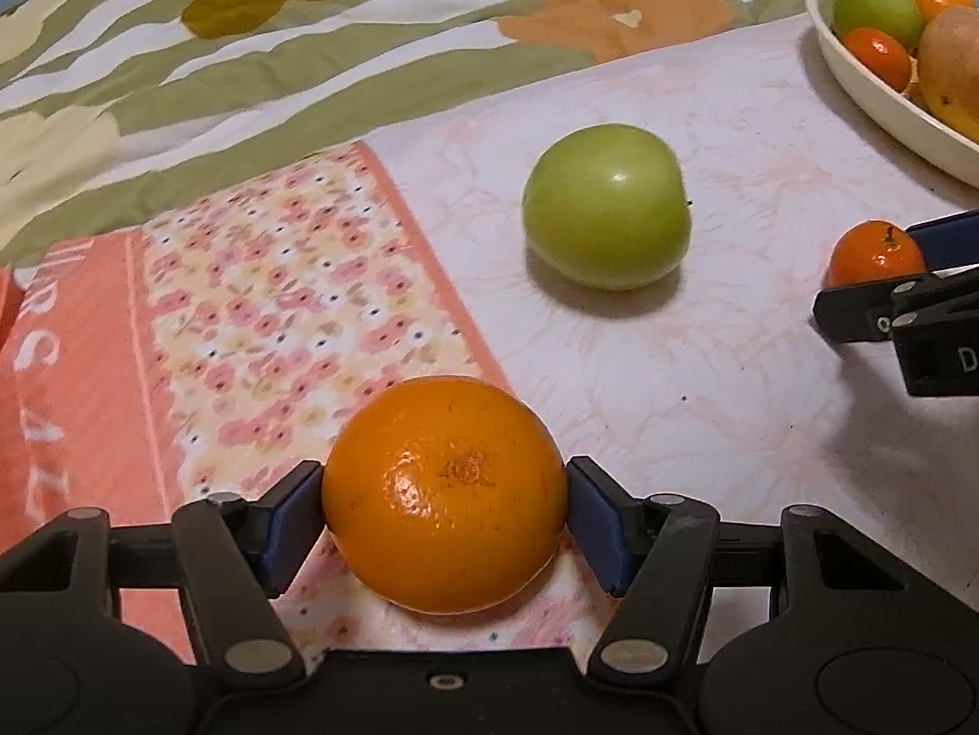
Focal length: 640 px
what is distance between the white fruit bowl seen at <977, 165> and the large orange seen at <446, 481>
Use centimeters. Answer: 26 centimeters
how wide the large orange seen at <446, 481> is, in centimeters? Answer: 5 centimeters
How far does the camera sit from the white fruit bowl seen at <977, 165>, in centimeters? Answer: 20 centimeters
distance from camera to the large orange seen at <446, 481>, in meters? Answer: 0.13 meters
